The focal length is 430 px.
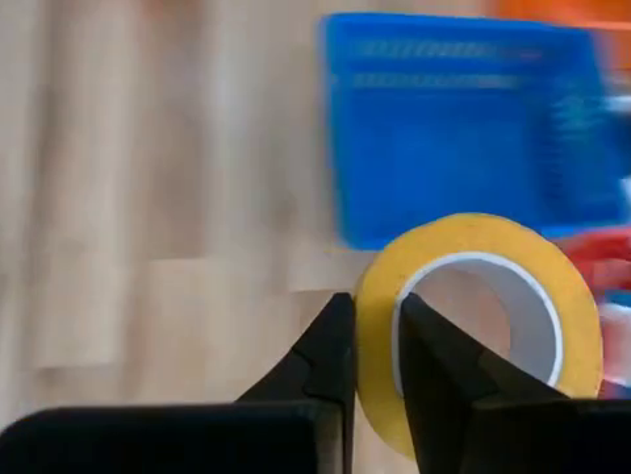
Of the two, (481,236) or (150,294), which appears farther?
(150,294)

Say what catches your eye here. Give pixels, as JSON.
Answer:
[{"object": "yellow tape roll", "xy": [476, 331]}]

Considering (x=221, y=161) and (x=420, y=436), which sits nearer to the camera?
(x=420, y=436)

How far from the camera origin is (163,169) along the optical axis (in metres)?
0.230

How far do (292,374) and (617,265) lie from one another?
0.238 m

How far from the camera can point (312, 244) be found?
9.23 inches

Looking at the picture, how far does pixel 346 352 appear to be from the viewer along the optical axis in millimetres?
73

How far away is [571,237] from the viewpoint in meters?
0.201

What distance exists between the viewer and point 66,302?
0.691 ft

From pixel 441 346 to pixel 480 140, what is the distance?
21.7 cm

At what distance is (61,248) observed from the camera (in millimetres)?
215

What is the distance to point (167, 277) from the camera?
220 mm

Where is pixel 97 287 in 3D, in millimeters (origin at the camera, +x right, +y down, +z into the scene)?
(-107, 25, 214)

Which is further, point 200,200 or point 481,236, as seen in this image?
point 200,200

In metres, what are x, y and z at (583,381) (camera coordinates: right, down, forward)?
(0.061, 0.033, 0.092)

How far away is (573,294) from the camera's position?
9.5cm

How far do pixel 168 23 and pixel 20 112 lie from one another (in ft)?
0.301
